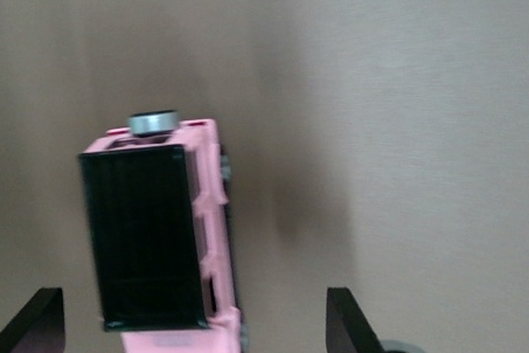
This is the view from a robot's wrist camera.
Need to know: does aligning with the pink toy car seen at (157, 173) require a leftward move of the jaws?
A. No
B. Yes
B
